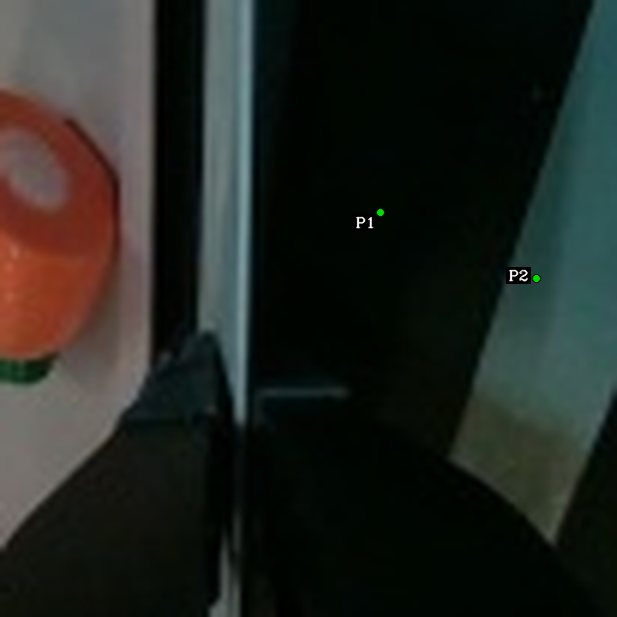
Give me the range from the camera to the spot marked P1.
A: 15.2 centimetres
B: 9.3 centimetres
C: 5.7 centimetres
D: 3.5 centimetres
A
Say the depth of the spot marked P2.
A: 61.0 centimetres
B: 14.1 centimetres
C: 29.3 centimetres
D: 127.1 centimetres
B
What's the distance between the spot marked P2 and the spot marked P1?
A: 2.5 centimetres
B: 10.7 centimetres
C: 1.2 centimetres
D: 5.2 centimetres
A
